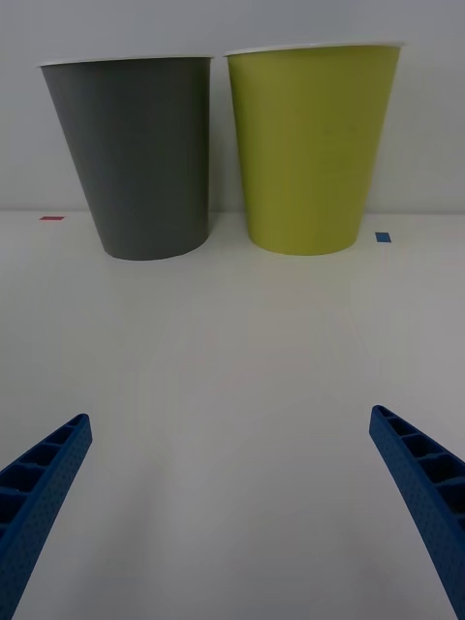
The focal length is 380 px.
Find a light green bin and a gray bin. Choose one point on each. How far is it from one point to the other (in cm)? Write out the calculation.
Light green bin: pixel (310, 149), depth ≈ 42.1 cm
Gray bin: pixel (140, 160), depth ≈ 43.3 cm
Gap in the image plane ≈ 19.2 cm
Depth gap = 43.3 - 42.1 = 1.2 cm
Distance = sqrt(gap in the image plane^2 + depth gap^2) = sqrt(19.2^2 + 1.2^2) = 19.2 cm
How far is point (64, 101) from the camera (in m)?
0.405
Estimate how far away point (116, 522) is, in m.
0.214
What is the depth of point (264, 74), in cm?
38.9
